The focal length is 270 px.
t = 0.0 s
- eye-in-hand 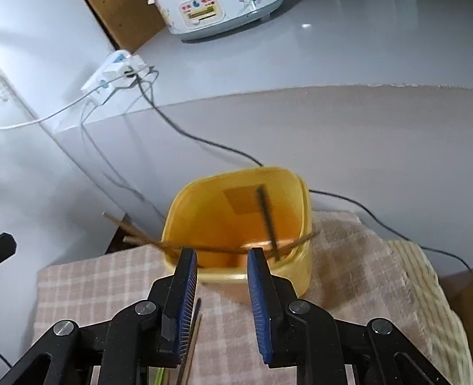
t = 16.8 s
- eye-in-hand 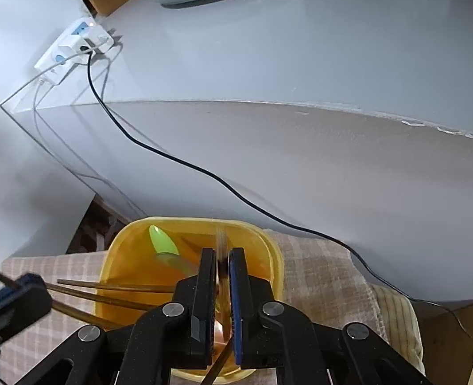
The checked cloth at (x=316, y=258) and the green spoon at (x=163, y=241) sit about 7.2 inches from each other.
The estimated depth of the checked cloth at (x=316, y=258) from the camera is 12.1 inches.
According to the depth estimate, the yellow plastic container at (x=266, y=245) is 7.0 inches from the camera.
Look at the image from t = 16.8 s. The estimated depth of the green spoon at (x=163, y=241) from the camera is 8.6 inches.
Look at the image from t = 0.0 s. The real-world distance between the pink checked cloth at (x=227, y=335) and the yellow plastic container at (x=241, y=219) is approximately 5.9 inches.
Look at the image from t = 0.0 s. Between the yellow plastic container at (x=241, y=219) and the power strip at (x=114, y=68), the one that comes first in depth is the yellow plastic container.
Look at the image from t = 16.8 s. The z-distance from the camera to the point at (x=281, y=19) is 9.5 inches.
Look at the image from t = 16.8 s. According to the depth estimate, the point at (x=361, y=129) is 6.4 inches from the camera.
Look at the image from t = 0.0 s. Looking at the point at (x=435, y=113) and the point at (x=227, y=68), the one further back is the point at (x=227, y=68).
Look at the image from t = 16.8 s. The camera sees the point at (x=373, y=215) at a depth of 9.5 inches.
